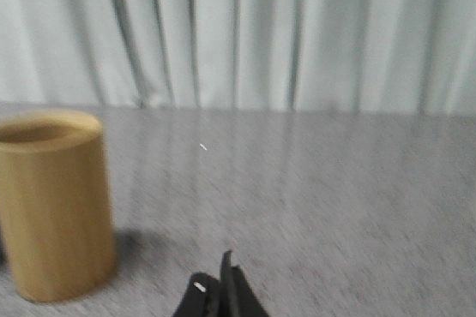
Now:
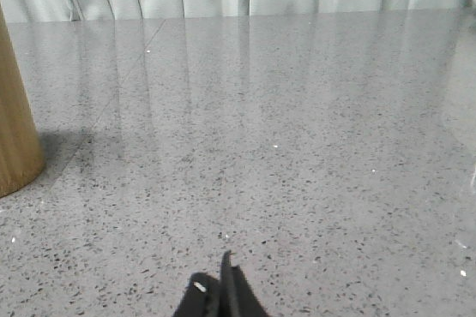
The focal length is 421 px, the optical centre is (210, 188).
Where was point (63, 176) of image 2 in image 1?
[132, 279]
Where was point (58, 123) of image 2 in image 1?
[127, 222]
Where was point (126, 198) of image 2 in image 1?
hidden
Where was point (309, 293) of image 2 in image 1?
out of view
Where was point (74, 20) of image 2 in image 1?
[140, 107]
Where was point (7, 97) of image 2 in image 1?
[98, 220]
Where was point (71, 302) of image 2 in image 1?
out of view
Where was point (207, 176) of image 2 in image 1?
hidden
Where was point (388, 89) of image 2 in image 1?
[417, 209]
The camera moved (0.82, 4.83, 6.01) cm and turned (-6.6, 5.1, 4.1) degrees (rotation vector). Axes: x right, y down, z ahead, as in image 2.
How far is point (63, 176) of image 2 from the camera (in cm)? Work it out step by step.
Same point in image 1: (132, 279)
Lens distortion: small
Corrected for the turn = (132, 279) rotated by (6.6, -5.1, -4.1) degrees = (99, 237)
Shift in y = 237 - 176 = 61 px
Pixels from centre = 237 - 188 = 49 px
Depth = (focal length × move down - pixels from centre × move ahead) / shift = (421 × 4.83 - 49 × 6.01) / 61 = (2033.43 - 294.49) / 61 = 1738.94 / 61 = 28.5 cm
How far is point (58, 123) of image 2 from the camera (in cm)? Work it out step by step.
Same point in image 1: (127, 222)
Lens distortion: small
Corrected for the turn = (127, 222) rotated by (6.6, -5.1, -4.1) degrees = (89, 181)
Shift in y = 181 - 123 = 58 px
Pixels from centre = 181 - 188 = -7 px
Depth = (focal length × move down - pixels from centre × move ahead) / shift = (421 × 4.83 - (-7) × 6.01) / 58 = (2033.43 - (-42.07)) / 58 = 2075.5 / 58 = 35.8 cm
